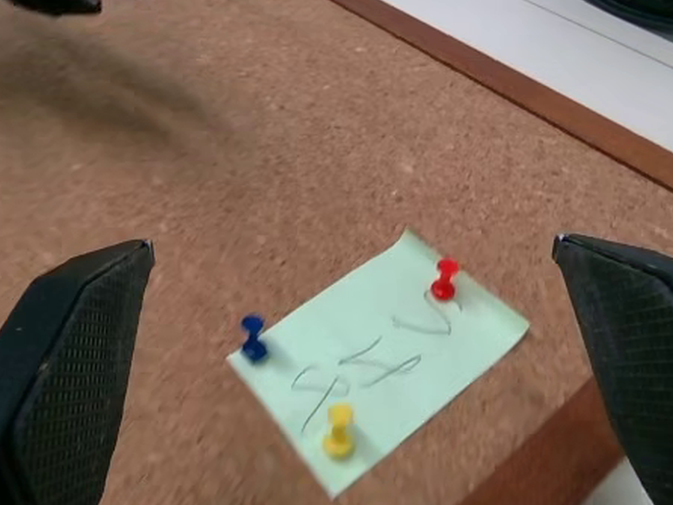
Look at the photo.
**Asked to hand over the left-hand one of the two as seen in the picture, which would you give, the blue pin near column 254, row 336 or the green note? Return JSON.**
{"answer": "the blue pin"}

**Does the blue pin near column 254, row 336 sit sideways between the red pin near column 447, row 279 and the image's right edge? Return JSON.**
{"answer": "no"}

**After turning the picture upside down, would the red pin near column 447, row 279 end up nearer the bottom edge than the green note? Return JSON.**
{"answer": "yes"}

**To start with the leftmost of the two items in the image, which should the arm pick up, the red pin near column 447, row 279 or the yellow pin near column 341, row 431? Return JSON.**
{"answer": "the yellow pin"}

